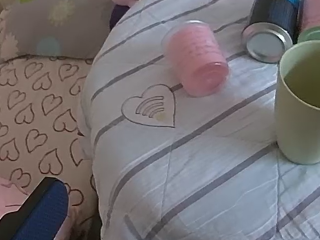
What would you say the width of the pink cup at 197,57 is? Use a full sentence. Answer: In reality, the pink cup at 197,57 is 6 centimetres wide.
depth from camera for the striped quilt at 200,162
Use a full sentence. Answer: The depth of the striped quilt at 200,162 is 30 centimetres.
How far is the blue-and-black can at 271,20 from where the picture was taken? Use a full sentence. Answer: The distance from the camera to the blue-and-black can at 271,20 is 35 centimetres.
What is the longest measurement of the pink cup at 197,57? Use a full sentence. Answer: Lengthwise, the pink cup at 197,57 comes in at around 9 centimetres.
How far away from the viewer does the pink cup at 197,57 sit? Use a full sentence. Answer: The image puts the pink cup at 197,57 at a depth of 33 centimetres.
